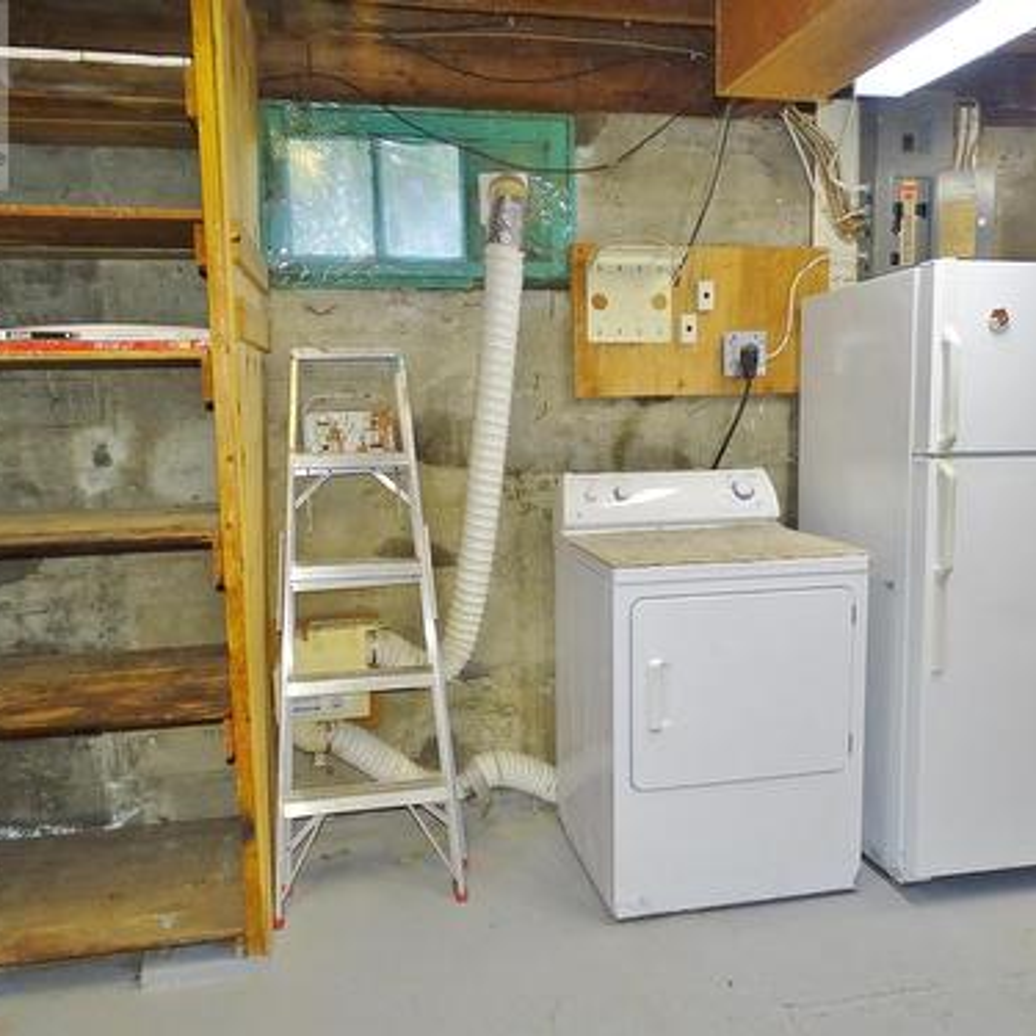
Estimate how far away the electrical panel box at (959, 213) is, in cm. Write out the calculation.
Endpoints: (963, 170), (963, 259)
Real span ≈ 28.2 cm
Span in the image = 259 − 170 = 89 px
Focal length ≈ 890 px
Distance from the camera = focal length × real span ÷ span in the image = 890 × 28.2 ÷ 89 = 282.0 cm
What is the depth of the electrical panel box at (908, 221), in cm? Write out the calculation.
Endpoints: (911, 176), (909, 266)
Real span ≈ 28.6 cm
Span in the image = √((911 − 909)² + (266 − 176)²) = 90 px
Distance from the camera = focal length × real span ÷ span in the image = 890 × 28.6 ÷ 90 = 282.8 cm
